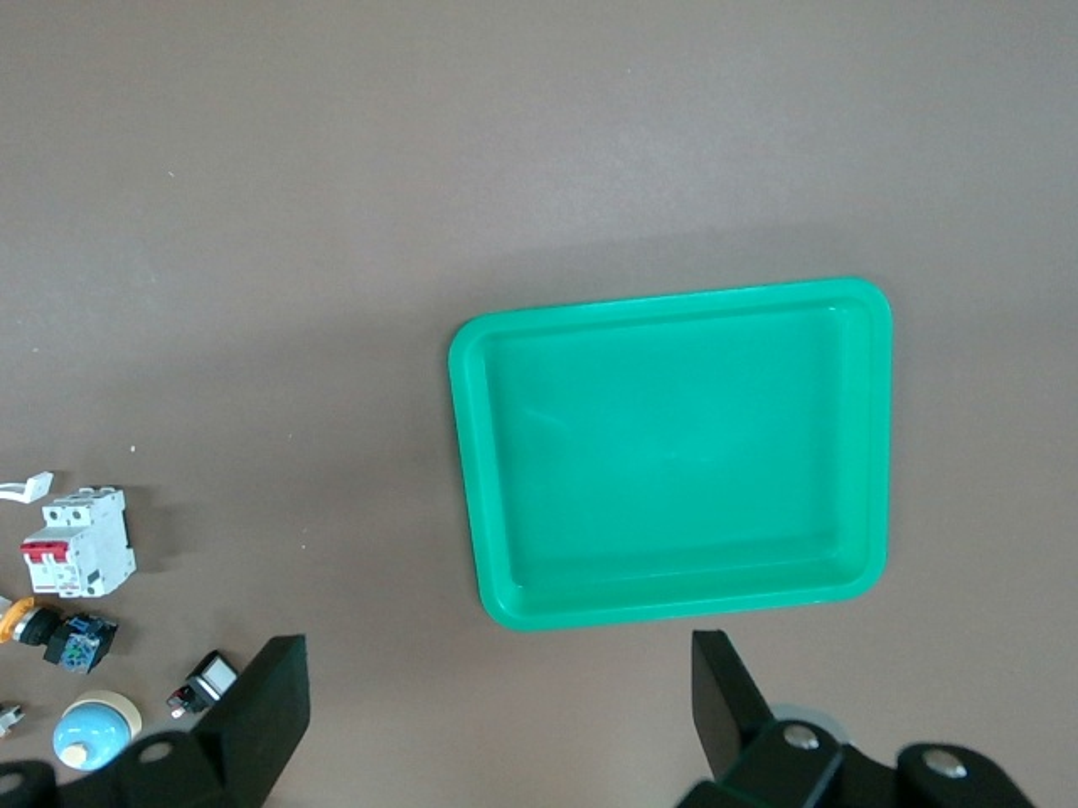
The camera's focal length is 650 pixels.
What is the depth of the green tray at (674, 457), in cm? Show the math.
Actual size ≈ 33.4 cm
Edge pixels: (464, 477), (889, 435)
Apparent size = √((889 − 464)² + (477 − 435)²) = 427 px
Depth = focal length × actual size / apparent size = 650 × 33.4 / 427 = 50.8 cm
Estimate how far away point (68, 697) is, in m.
0.58
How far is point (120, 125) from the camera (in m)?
0.47
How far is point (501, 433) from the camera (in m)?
0.53
